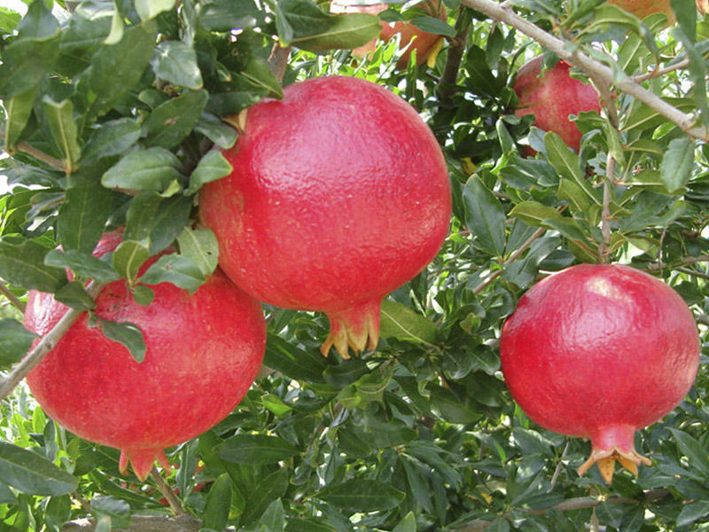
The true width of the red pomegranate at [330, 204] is 0.103 m.
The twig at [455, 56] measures 0.010 m across.
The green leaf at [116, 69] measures 0.018 m across.
